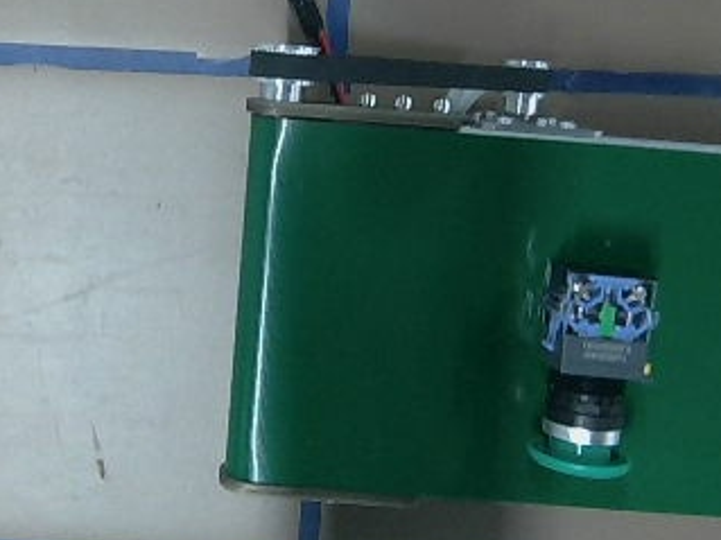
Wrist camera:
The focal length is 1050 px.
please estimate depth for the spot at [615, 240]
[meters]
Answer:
0.418 meters.
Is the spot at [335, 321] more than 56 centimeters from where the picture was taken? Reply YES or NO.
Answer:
NO.
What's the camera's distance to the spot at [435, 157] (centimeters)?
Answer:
40.4 centimeters.
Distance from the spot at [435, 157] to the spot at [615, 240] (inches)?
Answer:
3.1 inches.
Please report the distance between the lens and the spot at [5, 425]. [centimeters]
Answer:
49.0 centimeters.
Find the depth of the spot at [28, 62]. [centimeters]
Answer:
45.4 centimeters.
